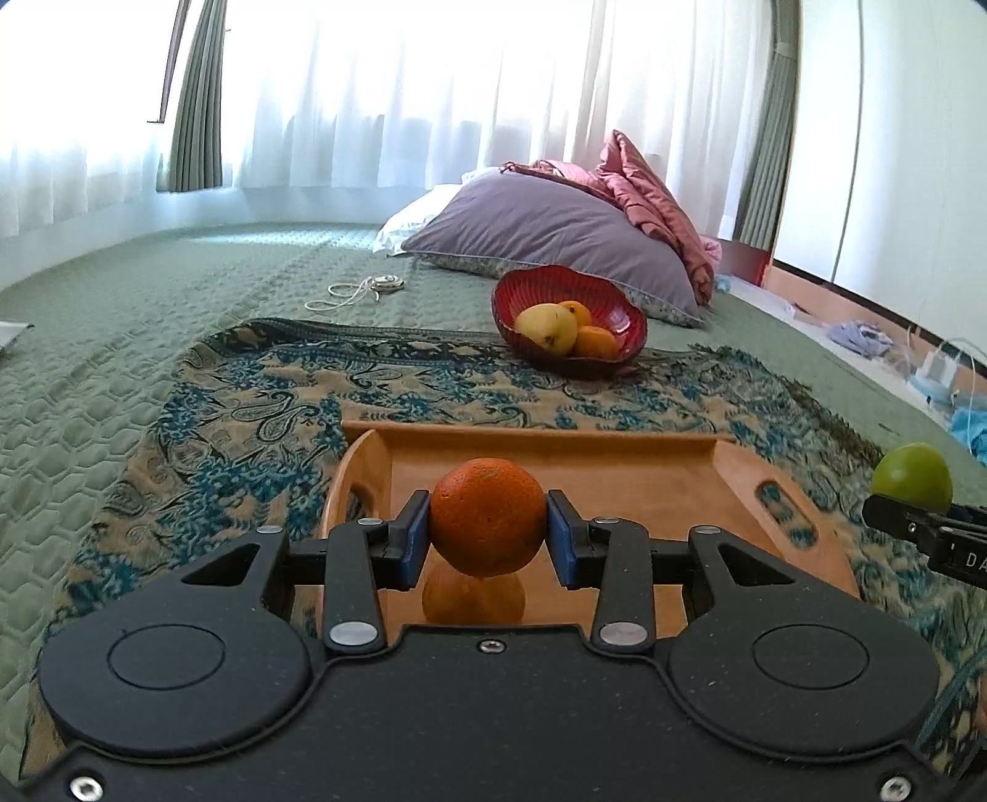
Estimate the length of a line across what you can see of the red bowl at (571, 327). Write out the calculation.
Physical size ≈ 21.4 cm
Edge pixels: (491, 297), (642, 347)
Size in the image = √((642 − 491)² + (347 − 297)²) = 159 px
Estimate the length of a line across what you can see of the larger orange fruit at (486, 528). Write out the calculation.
Physical size ≈ 3.6 cm
Edge pixels: (484, 576), (490, 458)
Size in the image = √((490 − 484)² + (576 − 458)²) = 118 px
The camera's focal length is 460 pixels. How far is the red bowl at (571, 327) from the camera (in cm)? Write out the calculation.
Depth = focal length × physical size / size in the image = 460 × 21.4 / 159 = 61.9 cm
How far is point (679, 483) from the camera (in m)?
0.375
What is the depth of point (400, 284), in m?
0.827
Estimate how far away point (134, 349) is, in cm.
47.3
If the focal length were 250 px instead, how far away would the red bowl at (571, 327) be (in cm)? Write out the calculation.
Depth = focal length × physical size / size in the image = 250 × 21.4 / 159 = 33.6 cm
